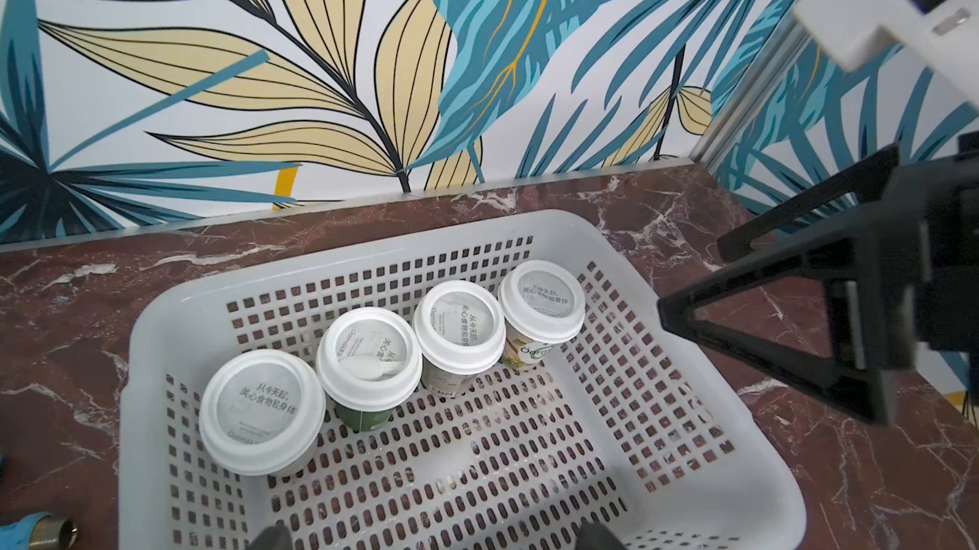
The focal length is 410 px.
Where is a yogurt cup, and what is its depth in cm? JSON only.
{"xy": [260, 419], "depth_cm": 24.6}
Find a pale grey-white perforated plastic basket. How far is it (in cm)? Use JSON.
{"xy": [431, 513], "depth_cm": 30.0}
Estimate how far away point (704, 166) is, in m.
0.701
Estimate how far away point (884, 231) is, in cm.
12.2
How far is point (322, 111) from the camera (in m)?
0.423
